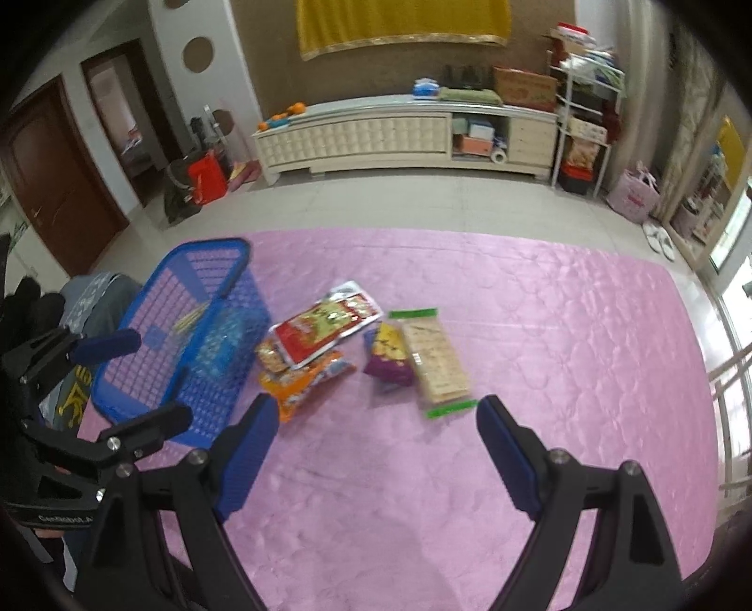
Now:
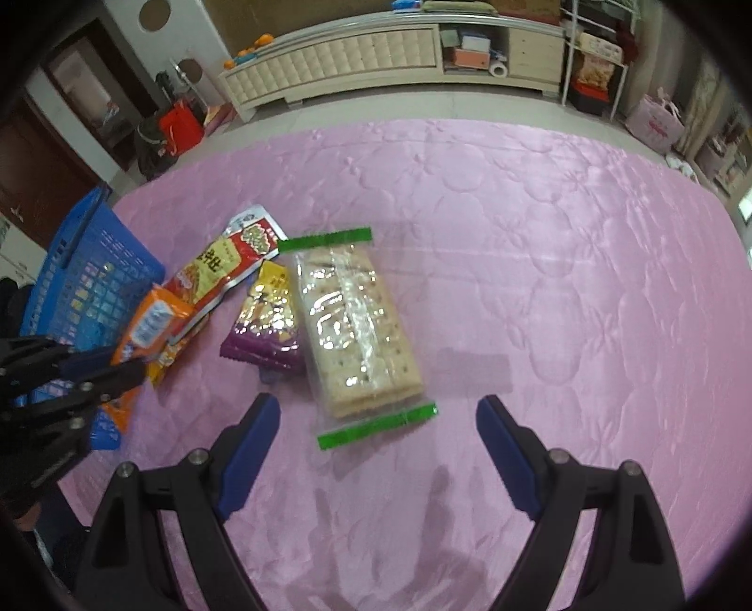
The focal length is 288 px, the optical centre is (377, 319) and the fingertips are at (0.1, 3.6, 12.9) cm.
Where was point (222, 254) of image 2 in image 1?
[334, 313]
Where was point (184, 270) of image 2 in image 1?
[299, 320]
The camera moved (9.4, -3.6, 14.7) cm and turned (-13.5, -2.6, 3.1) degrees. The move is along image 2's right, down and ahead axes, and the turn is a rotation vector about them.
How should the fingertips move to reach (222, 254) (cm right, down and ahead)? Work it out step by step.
In image 1: (334, 313)
Lens distortion: too large to triangulate
Depth by eye ≈ 22.2 cm
Right of the camera ≈ -13.7 cm
Down from the camera ≈ -5.7 cm
From the fingertips = (right, down, depth) − fingertips = (-13.7, -5.7, 22.2) − (0.1, 3.6, 12.9) = (-13.8, -9.3, 9.3) cm
If I closed now, would that point be between the fingertips? no
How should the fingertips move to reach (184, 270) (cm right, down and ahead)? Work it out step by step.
In image 1: (299, 320)
Lens distortion: too large to triangulate
Depth by eye ≈ 22.8 cm
Right of the camera ≈ -18.5 cm
Down from the camera ≈ -4.6 cm
From the fingertips = (right, down, depth) − fingertips = (-18.5, -4.6, 22.8) − (0.1, 3.6, 12.9) = (-18.6, -8.2, 9.9) cm
If I closed now, would that point be between the fingertips? no
